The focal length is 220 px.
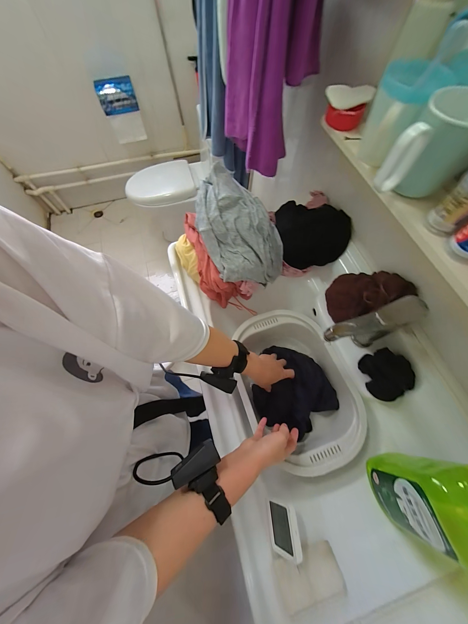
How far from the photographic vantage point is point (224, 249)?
0.509 m

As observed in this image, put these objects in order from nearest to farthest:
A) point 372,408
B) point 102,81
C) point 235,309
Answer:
point 372,408 < point 235,309 < point 102,81

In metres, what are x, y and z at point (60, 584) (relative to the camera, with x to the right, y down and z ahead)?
(-0.157, 0.246, 0.202)

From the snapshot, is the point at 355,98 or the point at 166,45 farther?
the point at 166,45

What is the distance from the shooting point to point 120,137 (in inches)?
55.89

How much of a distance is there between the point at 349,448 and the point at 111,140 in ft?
6.468

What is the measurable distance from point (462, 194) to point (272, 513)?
0.556 meters

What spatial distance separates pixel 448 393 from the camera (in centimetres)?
43.7

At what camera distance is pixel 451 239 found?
0.299 m

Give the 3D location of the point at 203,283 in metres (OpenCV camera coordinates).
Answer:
(-0.078, -0.074, 0.573)

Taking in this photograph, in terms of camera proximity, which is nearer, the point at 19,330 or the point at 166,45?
the point at 19,330

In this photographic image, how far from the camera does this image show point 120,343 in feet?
0.796

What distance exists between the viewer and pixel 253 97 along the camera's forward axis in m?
0.443

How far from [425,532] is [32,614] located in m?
0.452

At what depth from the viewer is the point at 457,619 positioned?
0.309m

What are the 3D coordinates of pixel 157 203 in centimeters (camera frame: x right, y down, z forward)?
(-44.4, -62.7, 129.1)

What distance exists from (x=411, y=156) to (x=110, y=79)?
160.3 cm

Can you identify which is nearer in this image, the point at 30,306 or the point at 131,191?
the point at 30,306

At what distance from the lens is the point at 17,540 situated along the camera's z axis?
0.159 meters

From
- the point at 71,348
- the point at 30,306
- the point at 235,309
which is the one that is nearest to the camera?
the point at 30,306

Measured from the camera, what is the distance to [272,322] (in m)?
0.603

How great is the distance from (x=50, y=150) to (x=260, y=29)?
1.704m

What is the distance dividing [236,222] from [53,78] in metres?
1.506
